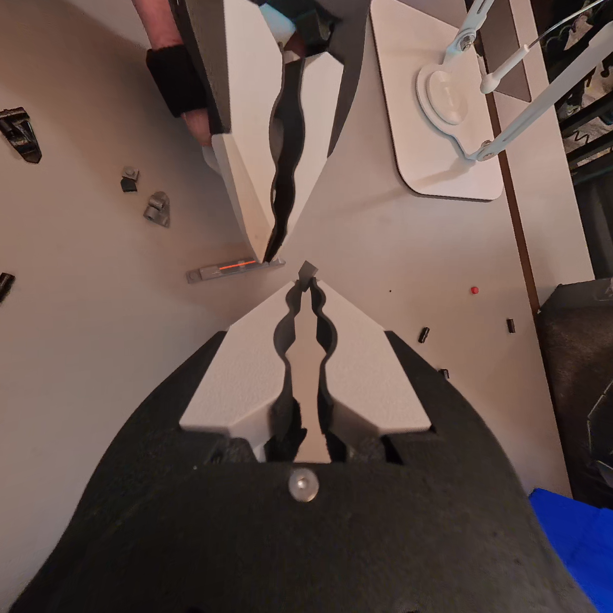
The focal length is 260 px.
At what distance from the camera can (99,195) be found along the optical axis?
0.530ft

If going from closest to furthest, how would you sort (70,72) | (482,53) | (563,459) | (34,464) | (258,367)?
(258,367) → (34,464) → (70,72) → (563,459) → (482,53)

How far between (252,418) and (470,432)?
5.4 cm

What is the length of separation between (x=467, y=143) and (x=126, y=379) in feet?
1.329

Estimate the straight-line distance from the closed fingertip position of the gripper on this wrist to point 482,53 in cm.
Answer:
45.6

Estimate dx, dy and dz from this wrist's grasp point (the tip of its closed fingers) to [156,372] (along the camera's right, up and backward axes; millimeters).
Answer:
(-94, -56, -9)

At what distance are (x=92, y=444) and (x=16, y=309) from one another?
85 millimetres

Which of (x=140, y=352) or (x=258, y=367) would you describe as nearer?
(x=258, y=367)

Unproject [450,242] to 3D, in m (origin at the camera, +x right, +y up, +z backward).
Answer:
(0.157, 0.070, -0.279)

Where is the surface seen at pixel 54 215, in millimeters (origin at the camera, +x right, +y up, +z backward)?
(-149, 54, -152)

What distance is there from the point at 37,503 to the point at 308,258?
0.215 metres

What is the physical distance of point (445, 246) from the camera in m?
0.276

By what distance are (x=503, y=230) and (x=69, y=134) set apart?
42.3 centimetres

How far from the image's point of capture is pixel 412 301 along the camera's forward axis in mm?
248

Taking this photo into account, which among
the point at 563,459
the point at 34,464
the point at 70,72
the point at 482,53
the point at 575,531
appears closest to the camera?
the point at 34,464

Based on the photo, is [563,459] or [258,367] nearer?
[258,367]

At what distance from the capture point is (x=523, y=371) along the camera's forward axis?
297 millimetres

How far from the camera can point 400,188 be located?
0.262m

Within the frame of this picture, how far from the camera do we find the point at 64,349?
146 mm

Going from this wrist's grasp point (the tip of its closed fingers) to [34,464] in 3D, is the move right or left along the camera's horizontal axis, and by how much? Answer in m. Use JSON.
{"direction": "left", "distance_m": 0.144}

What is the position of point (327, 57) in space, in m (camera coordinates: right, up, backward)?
(0.010, 0.115, -0.119)

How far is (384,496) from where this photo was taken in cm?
4.8

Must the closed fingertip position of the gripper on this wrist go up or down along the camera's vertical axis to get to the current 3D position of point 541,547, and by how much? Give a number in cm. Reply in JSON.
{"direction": "down", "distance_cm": 5.7}

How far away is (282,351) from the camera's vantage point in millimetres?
105

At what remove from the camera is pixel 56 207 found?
6.00 inches

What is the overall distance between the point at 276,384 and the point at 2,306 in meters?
0.169

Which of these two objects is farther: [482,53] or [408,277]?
[482,53]
